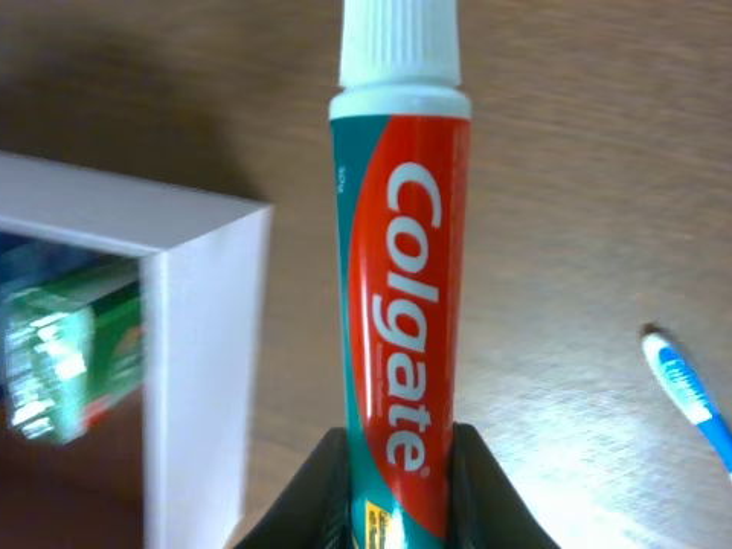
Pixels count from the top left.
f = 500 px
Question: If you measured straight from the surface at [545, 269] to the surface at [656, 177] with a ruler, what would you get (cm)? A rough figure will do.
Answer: approximately 6 cm

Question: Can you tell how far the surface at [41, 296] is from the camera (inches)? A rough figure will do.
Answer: approximately 7 in

